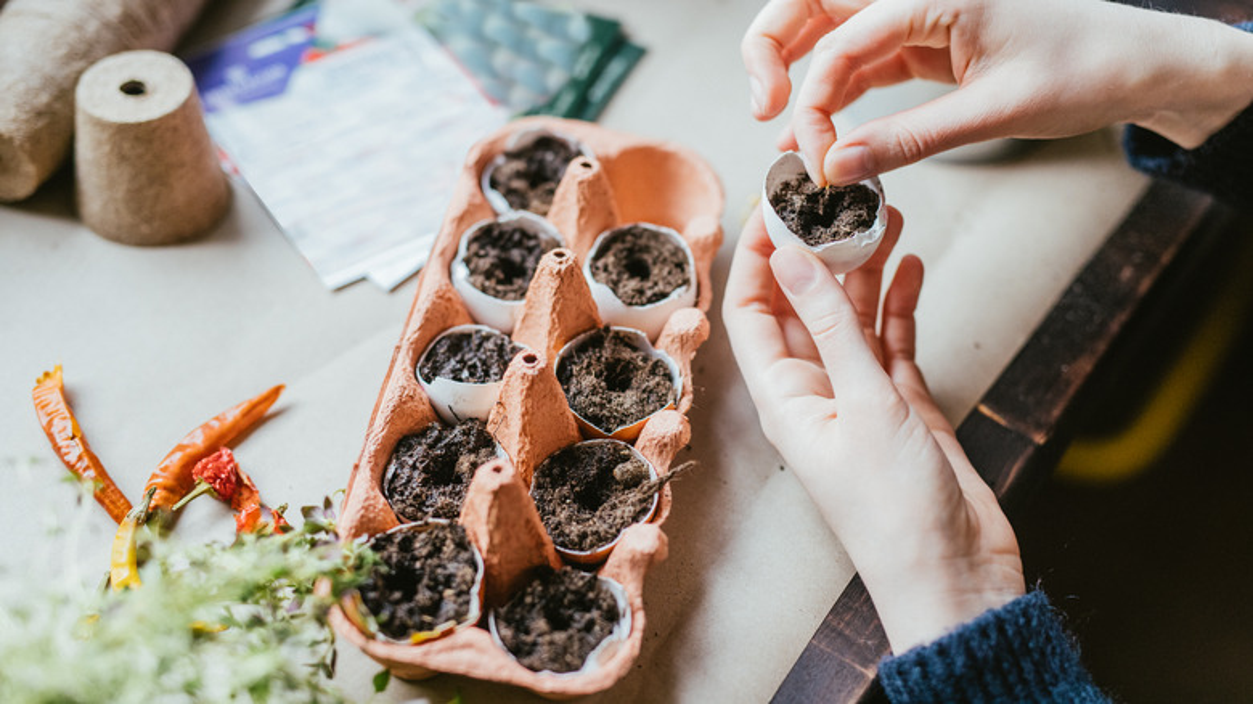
Estimate the camera's range to the dried red chili pepper at pixel x=74, y=442. Use cm.
=> 48.9 cm
I'm about to grab the dried red chili pepper at pixel x=74, y=442. How wide is it, in cm?
=> 1.4 cm
how long the dried red chili pepper at pixel x=74, y=442 is, in cm?
=> 7.0 cm
